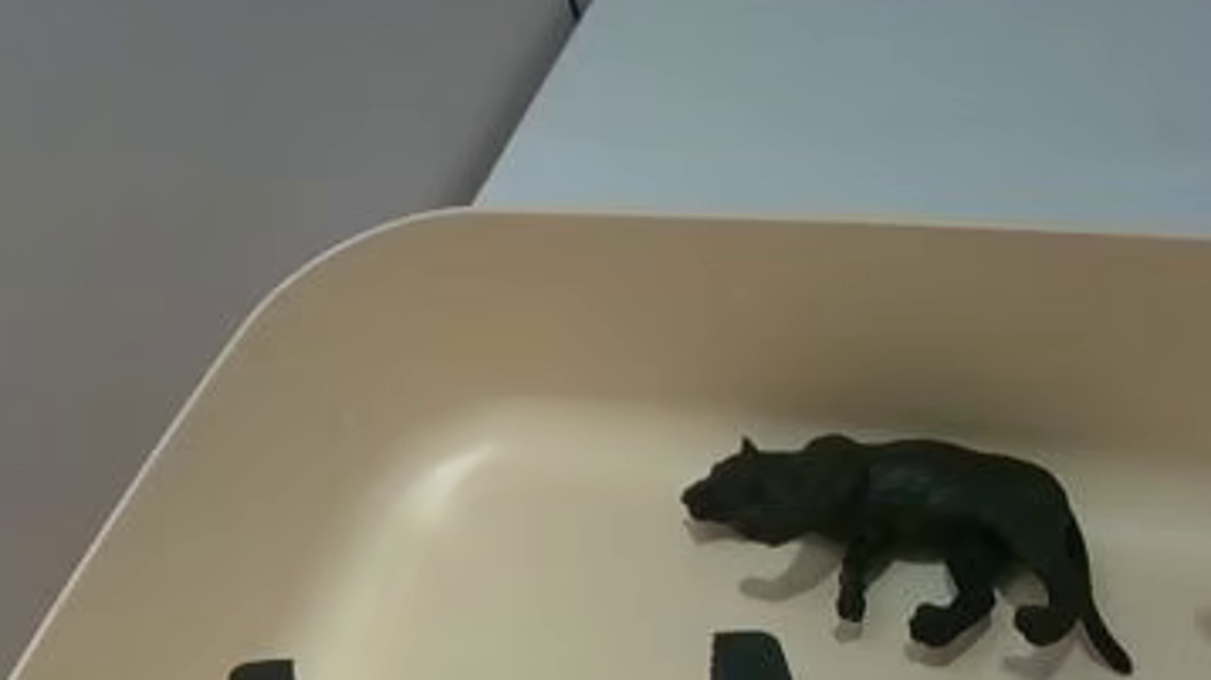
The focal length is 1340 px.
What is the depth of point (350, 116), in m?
0.410
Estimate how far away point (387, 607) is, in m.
0.364
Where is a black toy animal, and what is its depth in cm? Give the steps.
Pixel: (915, 499)
Edges: (689, 512), (1088, 564)
Size in the image = sqrt((1088 - 689)^2 + (564 - 512)^2) = 402 px
Actual size ≈ 9.3 cm
Distance from the camera = focal length * actual size / size in the image = 1340 * 9.3 / 402 = 31.0 cm
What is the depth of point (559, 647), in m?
0.342
